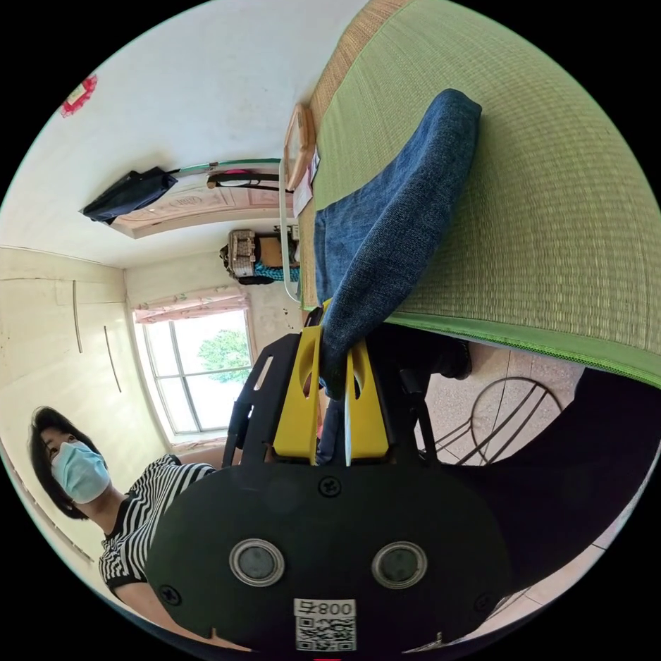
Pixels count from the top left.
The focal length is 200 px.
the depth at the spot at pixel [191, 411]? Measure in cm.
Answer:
404.0 cm
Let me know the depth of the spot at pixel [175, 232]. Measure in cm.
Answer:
227.9 cm
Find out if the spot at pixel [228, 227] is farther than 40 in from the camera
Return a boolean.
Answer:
true
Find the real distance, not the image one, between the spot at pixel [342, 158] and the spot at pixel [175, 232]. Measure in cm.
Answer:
308.2 cm
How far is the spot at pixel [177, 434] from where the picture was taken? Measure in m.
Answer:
3.982 m
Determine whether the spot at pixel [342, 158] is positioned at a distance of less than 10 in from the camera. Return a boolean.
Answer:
false
